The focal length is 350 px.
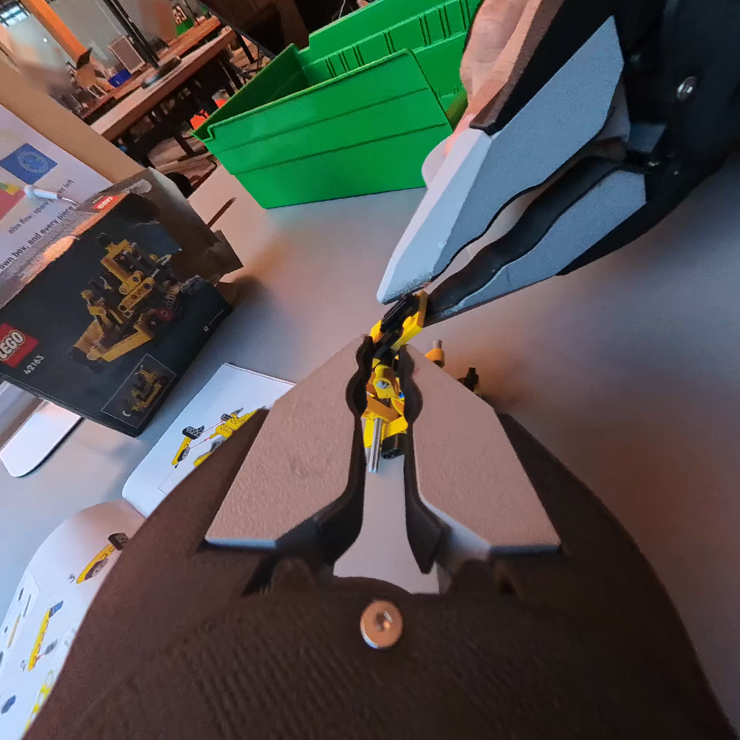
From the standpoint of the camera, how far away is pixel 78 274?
24.3 cm

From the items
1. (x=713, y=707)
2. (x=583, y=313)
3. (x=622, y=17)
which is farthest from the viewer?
(x=583, y=313)

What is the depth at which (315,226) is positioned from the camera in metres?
0.380

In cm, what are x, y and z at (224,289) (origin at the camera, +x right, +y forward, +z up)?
(-14.8, 37.4, 8.3)

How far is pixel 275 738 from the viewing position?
0.131 ft

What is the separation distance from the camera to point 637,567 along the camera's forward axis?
0.189 ft

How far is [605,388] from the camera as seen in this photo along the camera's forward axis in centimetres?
16.0

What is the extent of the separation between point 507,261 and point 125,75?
6.066 m

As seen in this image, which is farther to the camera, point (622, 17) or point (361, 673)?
point (622, 17)

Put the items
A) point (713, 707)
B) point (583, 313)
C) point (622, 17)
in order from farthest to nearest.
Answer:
1. point (583, 313)
2. point (622, 17)
3. point (713, 707)

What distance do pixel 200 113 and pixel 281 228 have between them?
1901mm

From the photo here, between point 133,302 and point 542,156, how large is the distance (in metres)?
0.285

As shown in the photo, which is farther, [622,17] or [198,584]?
[622,17]

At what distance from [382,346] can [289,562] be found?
0.094 meters

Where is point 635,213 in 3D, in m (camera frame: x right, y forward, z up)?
(0.103, 0.133, 0.061)

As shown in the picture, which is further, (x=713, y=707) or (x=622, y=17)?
(x=622, y=17)

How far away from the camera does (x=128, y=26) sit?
5.680ft

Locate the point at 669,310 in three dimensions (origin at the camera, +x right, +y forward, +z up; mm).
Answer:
(148, 167, 30)

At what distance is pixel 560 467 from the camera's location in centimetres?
7.7

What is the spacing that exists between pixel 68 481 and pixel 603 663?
15.14 inches

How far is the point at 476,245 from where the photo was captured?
0.225 metres

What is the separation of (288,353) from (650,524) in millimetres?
236

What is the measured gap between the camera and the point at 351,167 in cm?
34.8
